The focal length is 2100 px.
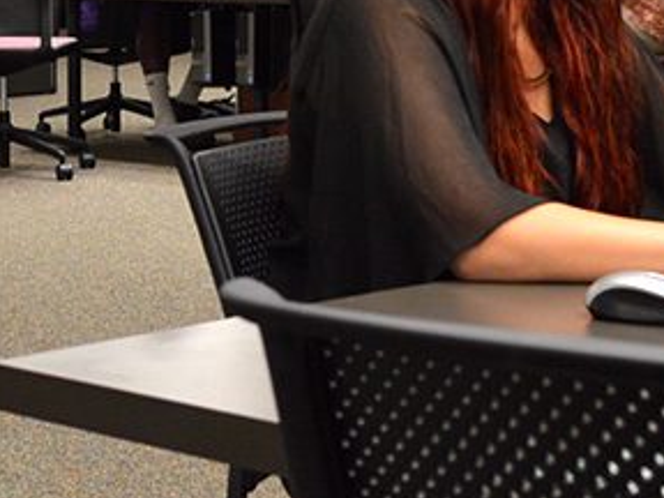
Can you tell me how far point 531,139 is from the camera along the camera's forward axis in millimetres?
2027

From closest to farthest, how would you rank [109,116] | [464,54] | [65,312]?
[464,54] < [65,312] < [109,116]

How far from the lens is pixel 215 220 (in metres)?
2.02

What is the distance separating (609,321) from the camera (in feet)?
5.20

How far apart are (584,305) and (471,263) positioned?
15 centimetres

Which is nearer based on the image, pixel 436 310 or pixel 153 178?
pixel 436 310

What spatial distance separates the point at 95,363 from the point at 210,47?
676 centimetres

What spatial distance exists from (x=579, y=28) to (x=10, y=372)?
862 mm

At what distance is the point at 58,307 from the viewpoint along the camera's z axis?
5.19 meters

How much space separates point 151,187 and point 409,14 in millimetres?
5482

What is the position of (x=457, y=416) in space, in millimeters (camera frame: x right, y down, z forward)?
(50, 67, 847)

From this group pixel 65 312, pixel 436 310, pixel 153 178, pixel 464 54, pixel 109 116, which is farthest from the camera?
pixel 109 116

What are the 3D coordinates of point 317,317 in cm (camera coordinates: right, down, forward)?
(-1, 3, 85)

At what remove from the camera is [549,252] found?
69.5 inches

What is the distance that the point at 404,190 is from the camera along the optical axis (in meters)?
1.81

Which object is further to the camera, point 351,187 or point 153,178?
point 153,178

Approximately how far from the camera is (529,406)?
0.81 m

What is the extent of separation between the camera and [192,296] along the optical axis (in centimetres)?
532

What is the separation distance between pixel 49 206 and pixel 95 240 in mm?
743

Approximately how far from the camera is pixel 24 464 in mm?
3754

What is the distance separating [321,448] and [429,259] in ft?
2.92

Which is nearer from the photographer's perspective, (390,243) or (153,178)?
(390,243)

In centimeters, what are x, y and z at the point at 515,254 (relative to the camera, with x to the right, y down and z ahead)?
(15, 1, 177)
